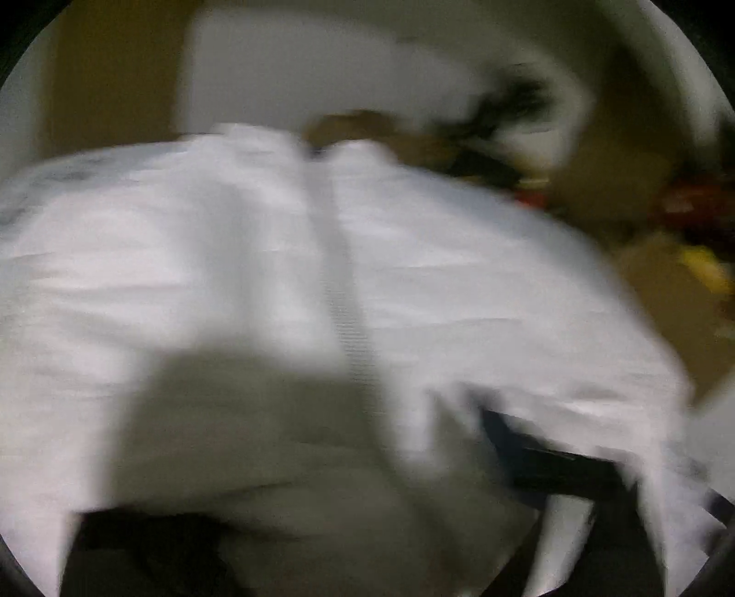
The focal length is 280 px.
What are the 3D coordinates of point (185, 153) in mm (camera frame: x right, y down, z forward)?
(-164, -143, 196)

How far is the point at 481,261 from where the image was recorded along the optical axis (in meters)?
0.219

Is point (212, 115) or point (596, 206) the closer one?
point (212, 115)

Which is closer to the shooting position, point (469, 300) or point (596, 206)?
point (469, 300)

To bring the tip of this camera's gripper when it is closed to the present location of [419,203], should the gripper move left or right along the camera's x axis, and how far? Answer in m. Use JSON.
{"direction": "right", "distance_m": 0.054}

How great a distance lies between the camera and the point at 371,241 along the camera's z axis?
195mm

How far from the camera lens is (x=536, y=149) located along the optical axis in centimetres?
161.3

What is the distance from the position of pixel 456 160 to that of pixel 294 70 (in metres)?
0.977

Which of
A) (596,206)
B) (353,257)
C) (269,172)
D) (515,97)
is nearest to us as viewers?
(353,257)

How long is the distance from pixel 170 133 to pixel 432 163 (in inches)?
57.51

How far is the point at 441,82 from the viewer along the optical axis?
1.212 m

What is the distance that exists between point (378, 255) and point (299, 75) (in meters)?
1.516

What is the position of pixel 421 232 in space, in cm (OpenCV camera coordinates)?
(4.7, -6.1, 22.0)

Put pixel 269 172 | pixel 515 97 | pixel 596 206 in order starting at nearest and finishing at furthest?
pixel 269 172 < pixel 515 97 < pixel 596 206

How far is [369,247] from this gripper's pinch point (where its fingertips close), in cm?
9.7

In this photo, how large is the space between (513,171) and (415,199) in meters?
1.451

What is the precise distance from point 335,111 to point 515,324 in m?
1.577

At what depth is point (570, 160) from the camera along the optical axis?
1534 mm

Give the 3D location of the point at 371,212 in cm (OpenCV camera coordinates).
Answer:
(0.7, -7.6, 21.8)

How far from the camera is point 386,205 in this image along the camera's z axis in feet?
0.757

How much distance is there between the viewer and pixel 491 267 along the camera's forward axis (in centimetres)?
21.8

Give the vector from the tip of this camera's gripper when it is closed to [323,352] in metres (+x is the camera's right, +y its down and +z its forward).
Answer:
(-0.018, -0.014, 0.001)

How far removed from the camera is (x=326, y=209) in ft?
0.667

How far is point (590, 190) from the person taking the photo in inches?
56.02

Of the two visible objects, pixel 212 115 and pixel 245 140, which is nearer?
pixel 245 140

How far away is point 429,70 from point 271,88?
0.879 metres
